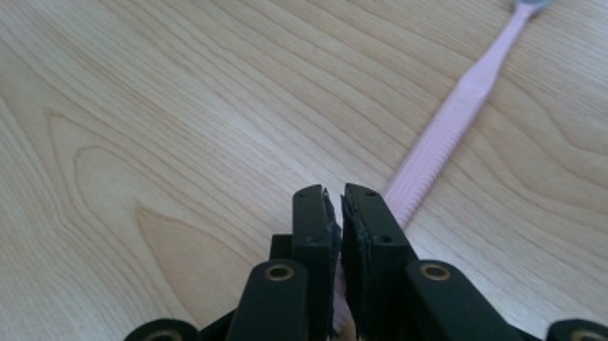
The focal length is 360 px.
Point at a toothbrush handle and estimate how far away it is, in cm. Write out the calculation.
Position in the image: (409, 188)
Edges: (444, 103), (472, 120)
Size in the image = sqrt((472 - 444)^2 + (120 - 103)^2) = 33 px
Physical size ≈ 1.2 cm
Depth = focal length * physical size / size in the image = 360 * 1.2 / 33 = 13.1 cm
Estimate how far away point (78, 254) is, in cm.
13.0
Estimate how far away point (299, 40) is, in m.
0.161
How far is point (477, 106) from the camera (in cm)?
13.7
